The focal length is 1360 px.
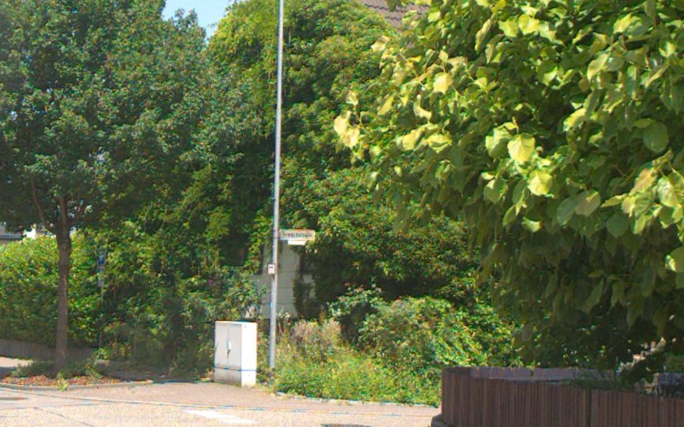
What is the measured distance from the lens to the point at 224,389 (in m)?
24.7

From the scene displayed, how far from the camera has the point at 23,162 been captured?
2386cm

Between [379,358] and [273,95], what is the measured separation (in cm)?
776

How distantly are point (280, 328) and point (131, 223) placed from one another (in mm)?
4480

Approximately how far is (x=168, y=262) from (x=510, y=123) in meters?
23.1

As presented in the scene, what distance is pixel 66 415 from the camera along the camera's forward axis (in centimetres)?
1864

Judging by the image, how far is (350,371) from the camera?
24.1m

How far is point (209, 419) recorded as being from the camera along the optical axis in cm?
1902

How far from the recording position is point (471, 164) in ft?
30.7

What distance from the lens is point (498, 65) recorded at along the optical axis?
31.5ft

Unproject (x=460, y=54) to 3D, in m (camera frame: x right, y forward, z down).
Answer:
(0.88, 10.54, -1.14)

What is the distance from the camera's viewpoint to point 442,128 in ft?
30.7

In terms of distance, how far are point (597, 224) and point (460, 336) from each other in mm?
17127

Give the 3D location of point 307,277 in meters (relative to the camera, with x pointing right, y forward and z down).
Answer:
(-0.75, 29.69, 1.33)

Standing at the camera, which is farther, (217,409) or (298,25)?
(298,25)

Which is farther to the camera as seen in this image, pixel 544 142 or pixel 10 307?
pixel 10 307

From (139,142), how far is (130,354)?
31.4ft

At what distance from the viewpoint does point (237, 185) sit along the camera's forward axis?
31.2 meters

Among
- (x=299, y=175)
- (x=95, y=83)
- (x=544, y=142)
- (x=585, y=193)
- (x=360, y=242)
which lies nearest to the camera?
(x=585, y=193)

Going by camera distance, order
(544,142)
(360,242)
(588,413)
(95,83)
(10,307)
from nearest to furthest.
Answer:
1. (544,142)
2. (588,413)
3. (95,83)
4. (360,242)
5. (10,307)

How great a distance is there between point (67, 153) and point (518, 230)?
560 inches

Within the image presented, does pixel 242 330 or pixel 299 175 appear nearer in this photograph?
pixel 242 330

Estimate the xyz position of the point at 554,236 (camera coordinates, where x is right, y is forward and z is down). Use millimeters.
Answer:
(1453, 9659, 157)
